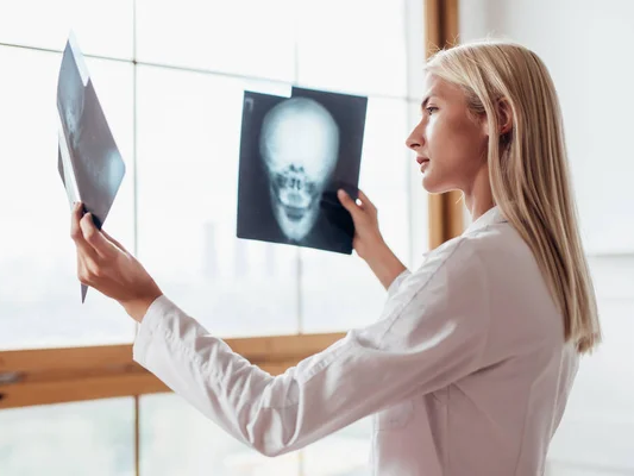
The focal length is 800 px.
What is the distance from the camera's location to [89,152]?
1.04 metres

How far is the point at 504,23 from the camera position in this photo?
2.23m

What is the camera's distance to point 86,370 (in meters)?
1.59

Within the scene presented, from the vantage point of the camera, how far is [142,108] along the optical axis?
1.73 m

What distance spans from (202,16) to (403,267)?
857mm

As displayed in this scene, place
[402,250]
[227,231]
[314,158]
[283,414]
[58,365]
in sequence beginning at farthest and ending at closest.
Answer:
1. [402,250]
2. [227,231]
3. [58,365]
4. [314,158]
5. [283,414]

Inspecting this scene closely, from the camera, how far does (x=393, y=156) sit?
222cm

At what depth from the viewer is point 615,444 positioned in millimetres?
1907

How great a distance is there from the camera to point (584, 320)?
106cm

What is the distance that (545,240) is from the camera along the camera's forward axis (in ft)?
3.33

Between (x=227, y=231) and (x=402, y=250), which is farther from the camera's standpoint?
(x=402, y=250)

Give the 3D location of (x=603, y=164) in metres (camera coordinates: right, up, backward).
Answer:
(0.70, 0.18, -1.94)

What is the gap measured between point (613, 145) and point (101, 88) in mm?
1192

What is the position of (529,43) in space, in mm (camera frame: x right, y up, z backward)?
(573, 524, -2150)

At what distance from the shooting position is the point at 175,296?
1755mm

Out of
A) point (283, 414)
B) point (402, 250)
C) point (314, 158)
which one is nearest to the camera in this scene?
point (283, 414)

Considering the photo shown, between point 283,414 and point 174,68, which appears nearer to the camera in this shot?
point 283,414

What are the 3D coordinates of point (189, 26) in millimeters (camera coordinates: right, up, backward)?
(-290, 482, -1817)

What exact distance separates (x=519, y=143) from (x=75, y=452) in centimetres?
110

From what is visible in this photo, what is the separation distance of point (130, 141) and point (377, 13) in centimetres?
86

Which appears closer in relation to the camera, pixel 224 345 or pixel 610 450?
pixel 224 345

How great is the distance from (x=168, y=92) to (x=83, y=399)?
687 millimetres

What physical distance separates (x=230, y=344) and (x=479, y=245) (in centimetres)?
94
